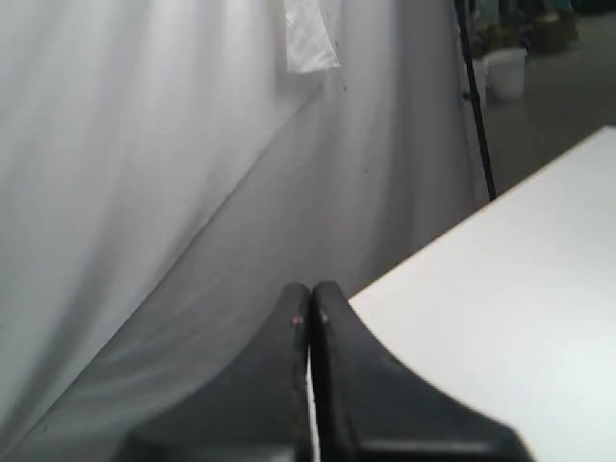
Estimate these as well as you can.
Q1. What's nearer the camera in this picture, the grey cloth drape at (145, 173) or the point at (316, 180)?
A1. grey cloth drape at (145, 173)

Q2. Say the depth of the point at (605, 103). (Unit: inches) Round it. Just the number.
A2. 66

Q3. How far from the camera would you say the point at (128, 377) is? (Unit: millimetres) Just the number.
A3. 1112

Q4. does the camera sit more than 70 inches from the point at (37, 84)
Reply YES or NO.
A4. NO

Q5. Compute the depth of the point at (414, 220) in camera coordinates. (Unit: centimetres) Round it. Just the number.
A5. 157

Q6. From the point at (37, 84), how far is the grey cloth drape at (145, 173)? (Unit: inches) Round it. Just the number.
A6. 10

